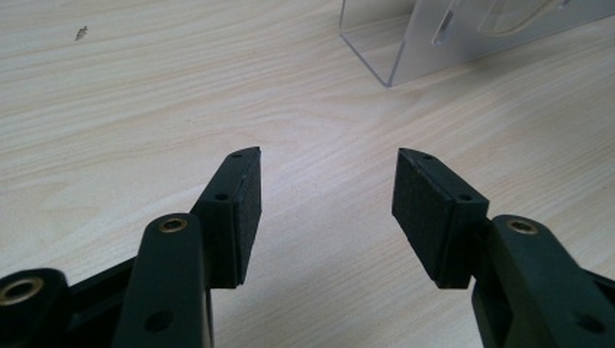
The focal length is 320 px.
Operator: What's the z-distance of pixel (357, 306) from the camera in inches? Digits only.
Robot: 5.4
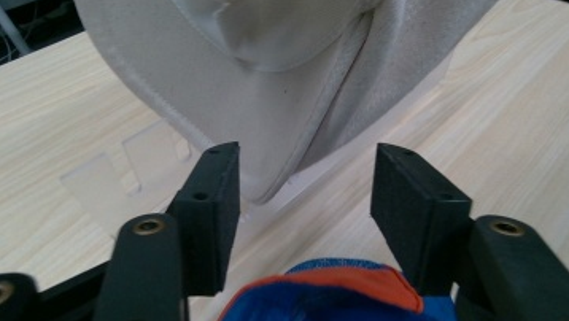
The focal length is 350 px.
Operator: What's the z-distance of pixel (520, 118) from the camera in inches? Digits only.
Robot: 11.2
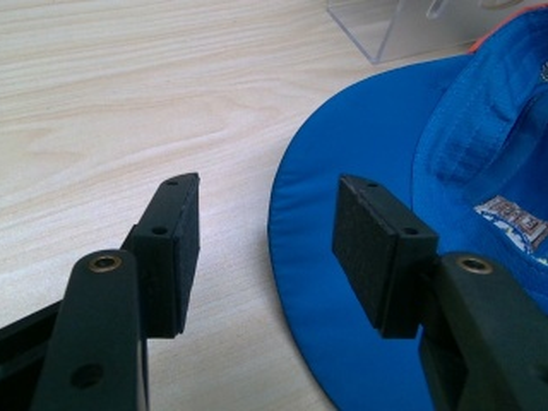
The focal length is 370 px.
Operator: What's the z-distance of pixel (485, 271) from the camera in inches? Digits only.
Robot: 2.9
